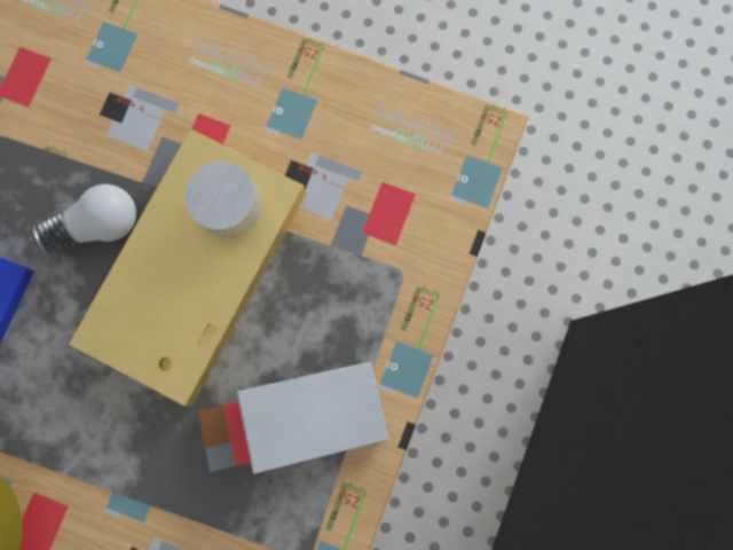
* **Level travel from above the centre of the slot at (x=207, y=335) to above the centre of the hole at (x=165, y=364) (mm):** 38
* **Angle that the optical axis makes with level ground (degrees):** 82
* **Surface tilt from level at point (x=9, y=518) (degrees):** 88
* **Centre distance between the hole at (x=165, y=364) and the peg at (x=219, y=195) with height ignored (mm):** 130
